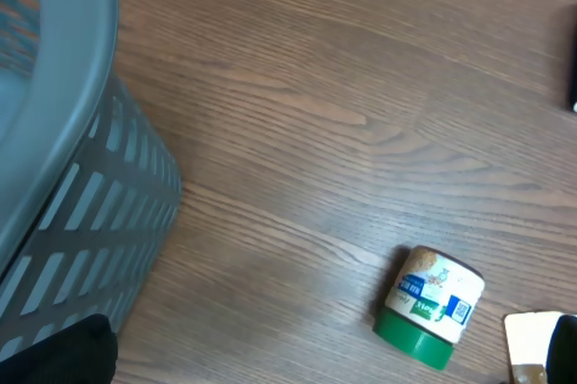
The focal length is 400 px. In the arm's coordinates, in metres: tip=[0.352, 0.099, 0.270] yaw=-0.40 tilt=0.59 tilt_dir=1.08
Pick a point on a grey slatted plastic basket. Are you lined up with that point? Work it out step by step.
Grey slatted plastic basket: at (51, 175)
Going straight down, the gripper lands at: (293, 276)
Gap right in the image ~ -0.067 m
Gap up in the image ~ 0.039 m
Image right, in the arm's axes = (cos(yaw), sin(yaw)) = (cos(-0.40), sin(-0.40)) = (0.921, -0.389)
Image up, in the arm's axes = (-sin(yaw), cos(yaw)) = (0.389, 0.921)
Move = gap right * image right + gap up * image up = -0.067 * (0.921, -0.389) + 0.039 * (0.389, 0.921) = (-0.047, 0.062) m
New position = tip + move = (0.352, 0.099) + (-0.047, 0.062) = (0.305, 0.161) m
Distance to move = sqrt((-0.047)**2 + 0.062**2) = 0.078 m
Lined up (within 0.02 m)? 0.078 >= 0.02, so no
